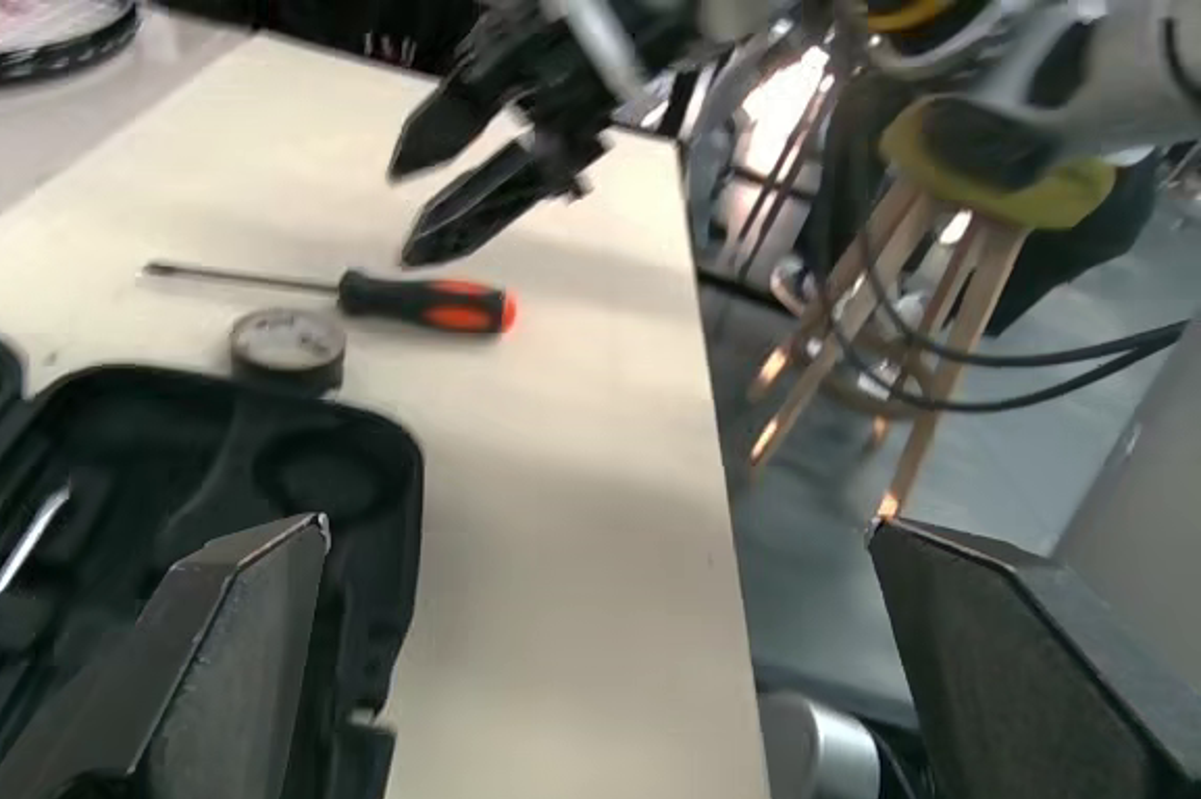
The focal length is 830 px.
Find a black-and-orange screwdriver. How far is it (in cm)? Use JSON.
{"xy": [454, 306], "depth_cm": 39.8}
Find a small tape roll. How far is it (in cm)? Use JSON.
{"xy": [277, 344], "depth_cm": 34.5}
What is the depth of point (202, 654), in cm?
6.8
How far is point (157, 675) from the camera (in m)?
0.065
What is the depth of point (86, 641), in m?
0.226
